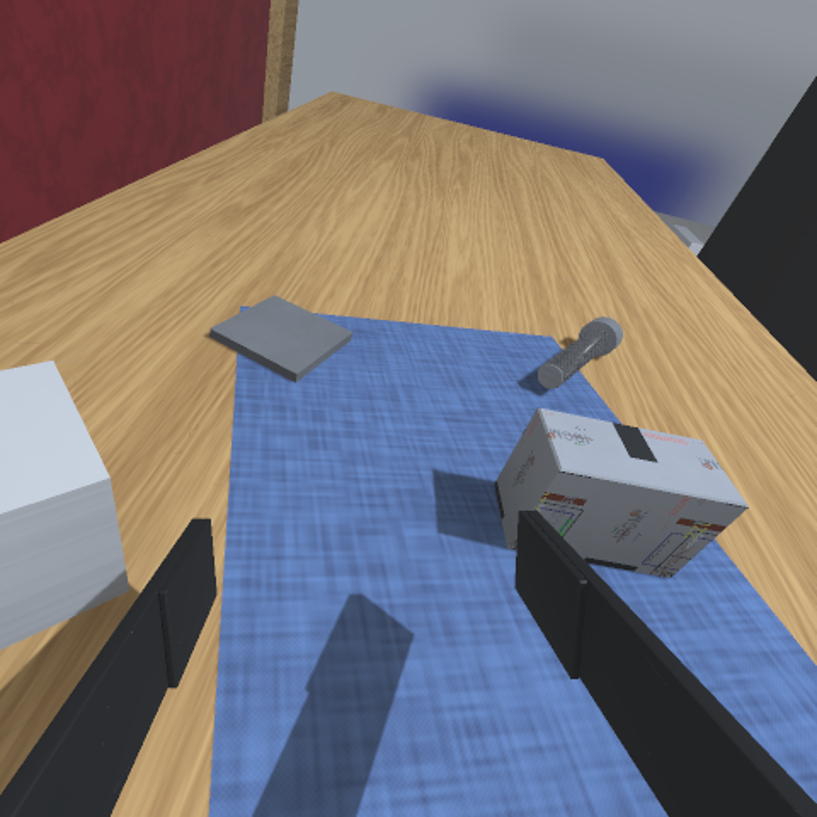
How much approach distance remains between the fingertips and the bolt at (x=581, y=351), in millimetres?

Approx. 177mm.

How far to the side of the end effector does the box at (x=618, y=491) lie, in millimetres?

Approximately 92mm right.

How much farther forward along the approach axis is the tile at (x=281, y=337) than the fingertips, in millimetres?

155mm or so.

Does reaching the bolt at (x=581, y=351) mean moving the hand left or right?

Easy: right.

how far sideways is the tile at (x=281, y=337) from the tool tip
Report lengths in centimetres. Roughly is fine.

4cm left or so.

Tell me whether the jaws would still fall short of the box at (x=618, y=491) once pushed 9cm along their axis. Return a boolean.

false

